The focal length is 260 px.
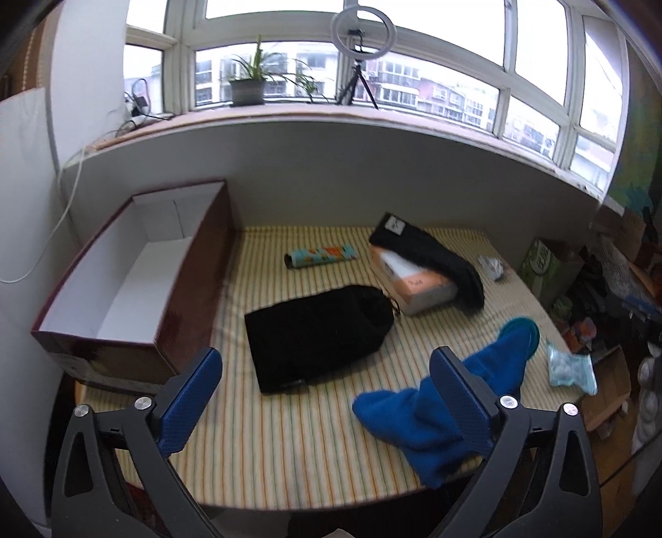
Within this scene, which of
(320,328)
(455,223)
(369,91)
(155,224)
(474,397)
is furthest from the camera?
(369,91)

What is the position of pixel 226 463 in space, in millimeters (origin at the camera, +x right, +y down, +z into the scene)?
(-85, 159, 161)

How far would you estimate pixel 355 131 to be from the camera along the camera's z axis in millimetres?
339

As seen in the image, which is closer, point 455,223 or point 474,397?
point 474,397

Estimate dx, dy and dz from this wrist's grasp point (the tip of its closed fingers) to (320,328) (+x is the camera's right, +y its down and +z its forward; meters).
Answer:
(-0.006, 0.017, 0.119)

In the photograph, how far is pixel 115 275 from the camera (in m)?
0.290

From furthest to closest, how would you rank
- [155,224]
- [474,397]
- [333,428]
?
[155,224]
[333,428]
[474,397]

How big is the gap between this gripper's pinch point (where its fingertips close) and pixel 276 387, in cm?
11.9

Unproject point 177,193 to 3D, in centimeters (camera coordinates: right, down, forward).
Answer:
(-24.3, -13.6, 35.1)

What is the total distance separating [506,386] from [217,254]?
378mm

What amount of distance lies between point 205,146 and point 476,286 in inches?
17.01

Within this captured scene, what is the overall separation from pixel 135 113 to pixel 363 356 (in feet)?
2.668

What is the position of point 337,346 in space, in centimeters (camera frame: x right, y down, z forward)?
(1.1, 6.6, 23.4)

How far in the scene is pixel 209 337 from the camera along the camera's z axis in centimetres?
25.4

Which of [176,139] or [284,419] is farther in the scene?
[176,139]

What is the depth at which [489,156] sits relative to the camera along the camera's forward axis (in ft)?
1.226

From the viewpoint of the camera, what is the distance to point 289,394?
220 millimetres

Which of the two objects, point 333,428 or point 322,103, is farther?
point 322,103

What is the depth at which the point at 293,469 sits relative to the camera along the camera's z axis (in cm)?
16.5

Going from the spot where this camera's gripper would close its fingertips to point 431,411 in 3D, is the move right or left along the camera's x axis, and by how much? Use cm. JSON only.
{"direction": "right", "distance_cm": 8.2}

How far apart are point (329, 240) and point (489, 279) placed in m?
0.282

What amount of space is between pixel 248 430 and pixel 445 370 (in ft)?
0.594

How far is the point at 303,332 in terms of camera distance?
0.815 feet

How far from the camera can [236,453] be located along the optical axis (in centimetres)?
17.0

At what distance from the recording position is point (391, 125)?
34.1 cm

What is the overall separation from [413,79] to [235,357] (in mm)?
1218

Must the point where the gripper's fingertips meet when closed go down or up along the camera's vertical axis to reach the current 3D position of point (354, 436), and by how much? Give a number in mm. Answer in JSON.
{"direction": "down", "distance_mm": 106}
